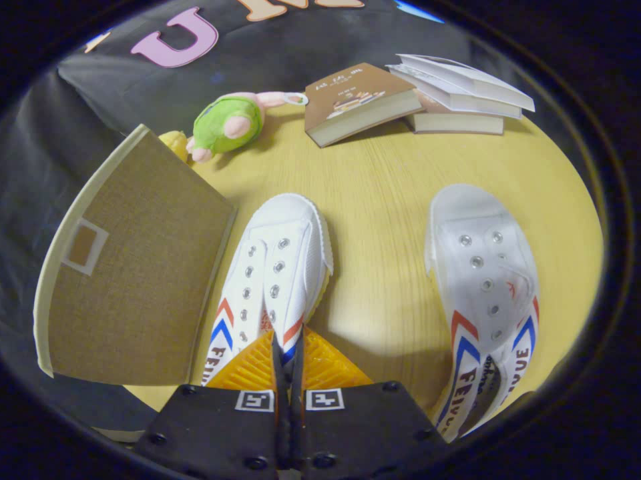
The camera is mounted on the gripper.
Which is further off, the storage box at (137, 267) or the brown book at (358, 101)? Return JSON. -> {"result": "brown book"}
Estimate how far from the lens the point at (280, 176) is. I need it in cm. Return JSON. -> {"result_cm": 28.1}
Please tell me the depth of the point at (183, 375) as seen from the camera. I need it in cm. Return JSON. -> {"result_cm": 15.9}
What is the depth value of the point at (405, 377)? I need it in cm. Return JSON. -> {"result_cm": 12.9}
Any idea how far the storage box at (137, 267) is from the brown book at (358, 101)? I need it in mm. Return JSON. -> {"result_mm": 328}
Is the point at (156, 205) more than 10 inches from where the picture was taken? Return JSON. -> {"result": false}
